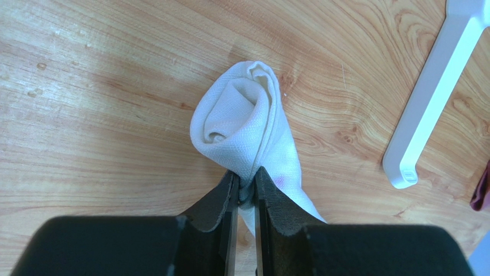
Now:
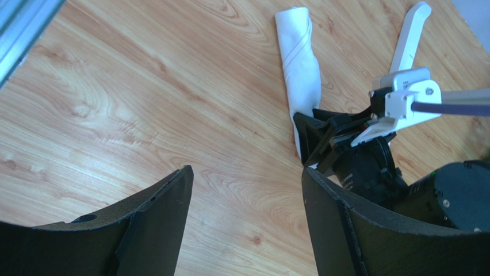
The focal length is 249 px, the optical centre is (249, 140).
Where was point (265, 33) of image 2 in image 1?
out of view
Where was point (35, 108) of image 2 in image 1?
out of view
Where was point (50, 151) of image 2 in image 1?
out of view
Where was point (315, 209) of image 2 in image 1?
on the gripper
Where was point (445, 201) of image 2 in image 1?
out of view
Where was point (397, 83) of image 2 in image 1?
moved
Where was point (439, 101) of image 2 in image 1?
moved
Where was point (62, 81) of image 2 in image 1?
out of view
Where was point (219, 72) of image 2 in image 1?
out of view
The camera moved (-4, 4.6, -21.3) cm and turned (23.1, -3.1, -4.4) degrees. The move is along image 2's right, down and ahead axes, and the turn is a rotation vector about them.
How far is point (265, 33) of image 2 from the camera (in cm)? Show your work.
Same point in image 1: out of view, so can't triangulate
Estimated depth ≈ 34.9 cm
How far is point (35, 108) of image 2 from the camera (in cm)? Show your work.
Same point in image 1: out of view, so can't triangulate
Estimated depth ≈ 25.4 cm
